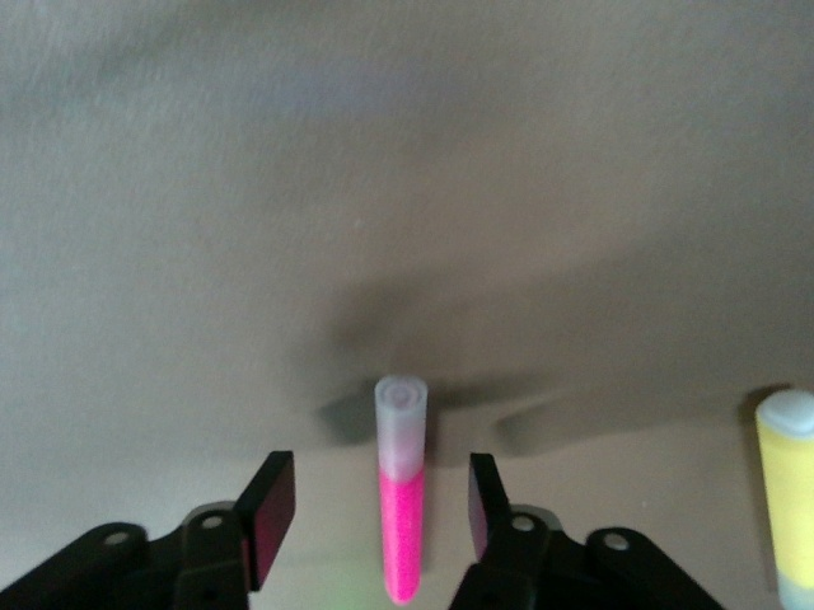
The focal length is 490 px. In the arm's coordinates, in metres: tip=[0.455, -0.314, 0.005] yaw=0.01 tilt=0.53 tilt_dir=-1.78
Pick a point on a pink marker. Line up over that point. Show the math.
Pink marker: pixel (402, 508)
Spot straight below the gripper: (381, 487)
Offset right in the image ≈ 0.007 m
Offset up in the image ≈ -0.011 m
Image right, in the arm's axes = (cos(yaw), sin(yaw)) = (cos(0.01), sin(0.01)) = (1.000, 0.010)
Image up, in the arm's axes = (-sin(yaw), cos(yaw)) = (-0.010, 1.000)
Move = offset right * image right + offset up * image up = 0.007 * (1.000, 0.010) + (-0.011) * (-0.010, 1.000) = (0.007, -0.011) m
Goal = tip + move = (0.455, -0.314) + (0.007, -0.011) = (0.462, -0.325) m
Length of the move = sqrt(0.007^2 + (-0.011)^2) = 0.013 m
Lined up to begin with (within 0.02 m)? 0.013 < 0.02, so yes
